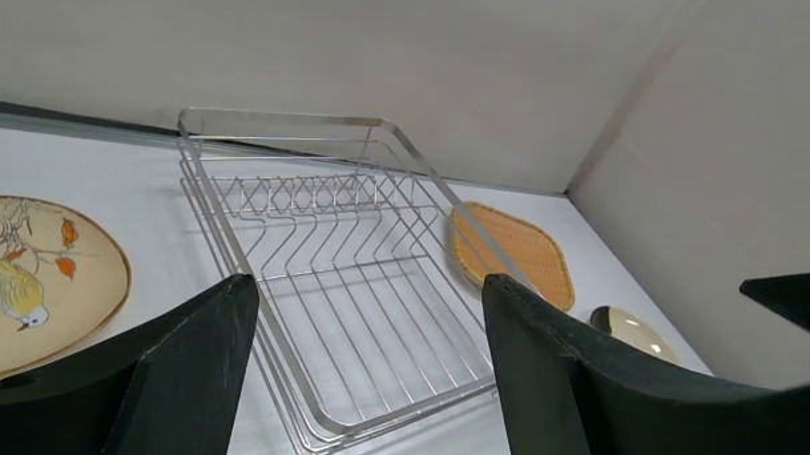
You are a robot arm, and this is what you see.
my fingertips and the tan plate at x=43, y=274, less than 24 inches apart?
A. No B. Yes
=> B
